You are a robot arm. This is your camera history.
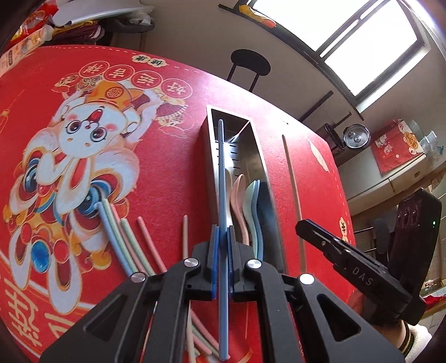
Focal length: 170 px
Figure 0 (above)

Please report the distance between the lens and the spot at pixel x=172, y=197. about 22.1 cm
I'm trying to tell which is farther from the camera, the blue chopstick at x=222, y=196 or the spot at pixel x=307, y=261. the spot at pixel x=307, y=261
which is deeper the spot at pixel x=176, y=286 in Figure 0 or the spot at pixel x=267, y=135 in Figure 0 the spot at pixel x=267, y=135 in Figure 0
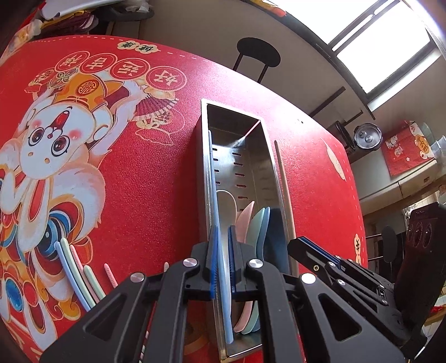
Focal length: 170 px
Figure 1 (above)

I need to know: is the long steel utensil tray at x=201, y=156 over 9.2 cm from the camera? yes
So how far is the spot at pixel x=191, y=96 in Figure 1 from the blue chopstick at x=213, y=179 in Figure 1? about 16.9 cm
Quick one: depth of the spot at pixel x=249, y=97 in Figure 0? about 44.7 cm
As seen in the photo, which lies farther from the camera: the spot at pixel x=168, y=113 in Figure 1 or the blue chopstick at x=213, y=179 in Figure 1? the spot at pixel x=168, y=113 in Figure 1
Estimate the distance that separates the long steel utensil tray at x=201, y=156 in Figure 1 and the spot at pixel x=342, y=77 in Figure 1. about 133.3 cm
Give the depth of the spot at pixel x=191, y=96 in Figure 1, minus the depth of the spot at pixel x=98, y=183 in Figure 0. 6.8 cm
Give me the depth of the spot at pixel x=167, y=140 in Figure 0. about 25.5 cm
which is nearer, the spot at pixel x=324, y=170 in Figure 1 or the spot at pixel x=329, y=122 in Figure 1 the spot at pixel x=324, y=170 in Figure 1
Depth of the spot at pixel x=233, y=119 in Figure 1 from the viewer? about 22.6 cm
